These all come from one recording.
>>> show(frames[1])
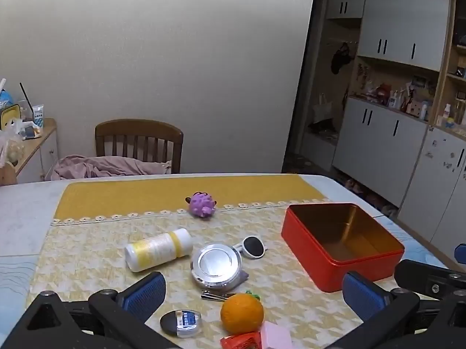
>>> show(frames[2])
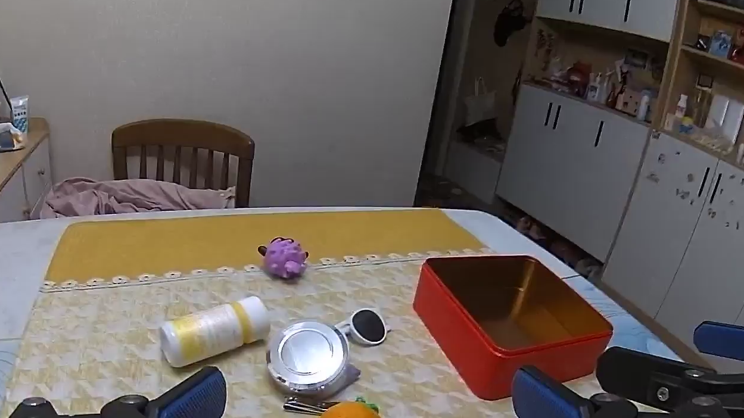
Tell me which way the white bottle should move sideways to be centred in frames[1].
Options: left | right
right
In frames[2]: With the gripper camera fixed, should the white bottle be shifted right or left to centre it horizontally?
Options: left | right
right
